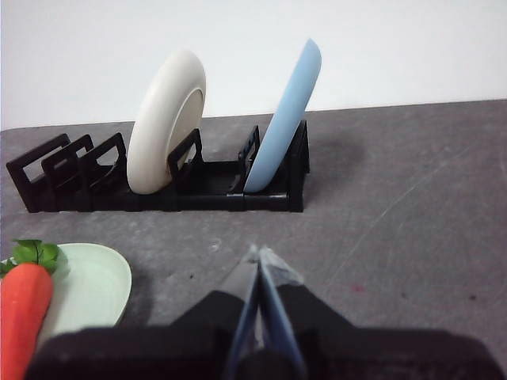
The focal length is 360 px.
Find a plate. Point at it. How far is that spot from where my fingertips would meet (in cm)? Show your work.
Where the fingertips would meet: pixel (259, 257), depth ≈ 13.4 cm
Plate: pixel (280, 131), depth ≈ 36.5 cm
Forward = object depth − fingertip depth = 36.5 − 13.4 = 23.1 cm
Right of the fingertips ≈ 2.2 cm
Down from the fingertips ≈ -8.5 cm
Distance = √(forward² + right² + down²) = √(23.1² + 2.2² + (-8.5)²) = 24.7 cm
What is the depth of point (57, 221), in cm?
48.8
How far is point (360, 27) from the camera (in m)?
0.674
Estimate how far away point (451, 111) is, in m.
0.656
